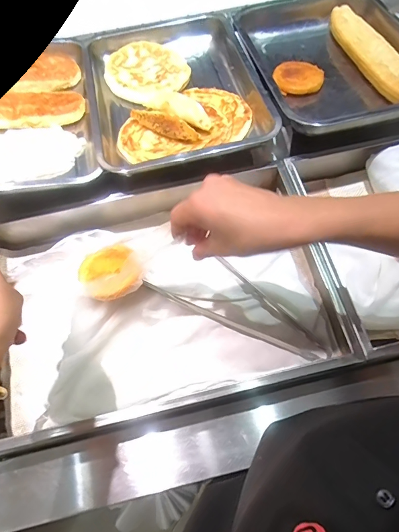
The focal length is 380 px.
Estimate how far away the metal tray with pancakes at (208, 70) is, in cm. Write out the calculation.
Endpoints: (96, 155), (280, 115)
True span ≈ 29.9 cm
Apparent span = √((280 − 96)² + (155 − 115)²) = 188 px
Depth = focal length × true span / apparent span = 380 × 29.9 / 188 = 60.4 cm
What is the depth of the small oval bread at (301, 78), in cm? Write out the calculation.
Endpoints: (272, 77), (324, 77)
True span ≈ 8.5 cm
Apparent span = 324 − 272 = 52 px
Depth = focal length × true span / apparent span = 380 × 8.5 / 52 = 62.1 cm
